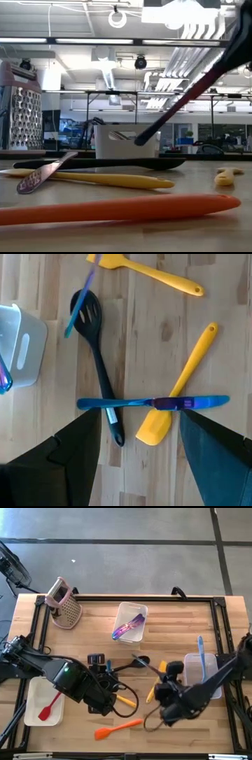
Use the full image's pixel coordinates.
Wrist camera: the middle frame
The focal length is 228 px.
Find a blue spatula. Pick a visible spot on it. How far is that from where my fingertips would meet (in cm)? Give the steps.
Where the fingertips would meet: at (140, 421), depth ≈ 11.0 cm
Blue spatula: at (153, 402), depth ≈ 34.3 cm
Ahead = object depth − fingertip depth = 34.3 − 11.0 = 23.3 cm
Right of the fingertips ≈ 4.1 cm
Down from the fingertips ≈ 1.3 cm
Straight-line distance = √(ahead² + right² + down²) = √(23.3² + 4.1² + 1.3²) = 23.7 cm
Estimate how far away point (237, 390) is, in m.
0.32
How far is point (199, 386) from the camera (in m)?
0.34
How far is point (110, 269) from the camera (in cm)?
38.1
